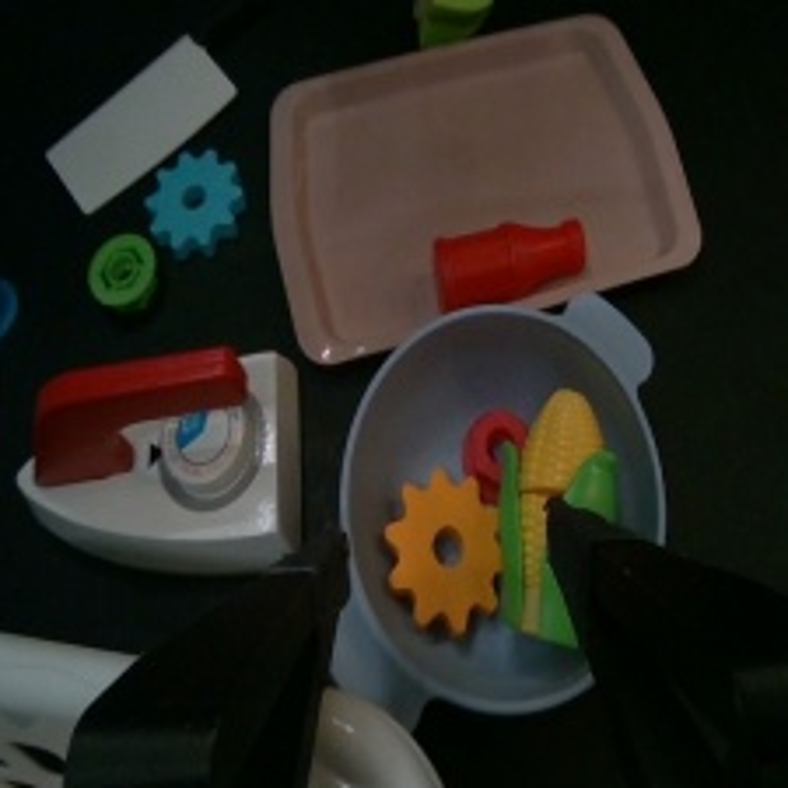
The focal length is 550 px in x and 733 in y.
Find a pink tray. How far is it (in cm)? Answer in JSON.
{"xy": [551, 124], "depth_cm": 33.9}
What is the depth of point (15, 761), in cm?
19.0
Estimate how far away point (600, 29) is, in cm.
35.4
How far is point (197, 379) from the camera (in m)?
0.21
